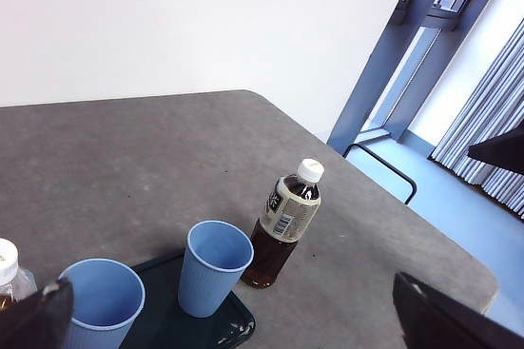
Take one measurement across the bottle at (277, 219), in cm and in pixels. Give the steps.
Physical size ≈ 6.2 cm
Edges: (262, 212), (302, 233)
Size in pixels = √((302 − 262)² + (233 − 212)²) = 45 px
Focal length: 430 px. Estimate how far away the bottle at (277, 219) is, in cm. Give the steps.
Depth = focal length × physical size ÷ size in pixels = 430 × 6.2 ÷ 45 = 59.2 cm
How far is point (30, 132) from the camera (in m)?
0.758
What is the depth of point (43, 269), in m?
0.550
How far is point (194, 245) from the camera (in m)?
0.545
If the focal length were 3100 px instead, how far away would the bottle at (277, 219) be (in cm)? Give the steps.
Depth = focal length × physical size ÷ size in pixels = 3100 × 6.2 ÷ 45 = 427.1 cm
